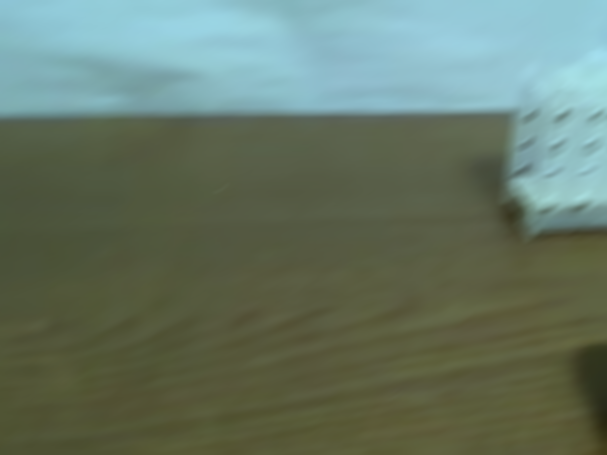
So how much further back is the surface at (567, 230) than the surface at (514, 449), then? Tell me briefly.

Depth difference is 15.2 cm.

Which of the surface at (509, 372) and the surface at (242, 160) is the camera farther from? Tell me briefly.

The surface at (242, 160), by depth.

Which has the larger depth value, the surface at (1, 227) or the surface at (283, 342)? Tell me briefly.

The surface at (1, 227) is more distant.

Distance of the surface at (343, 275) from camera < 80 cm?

Yes.

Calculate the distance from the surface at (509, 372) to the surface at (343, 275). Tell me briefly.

11.3 cm

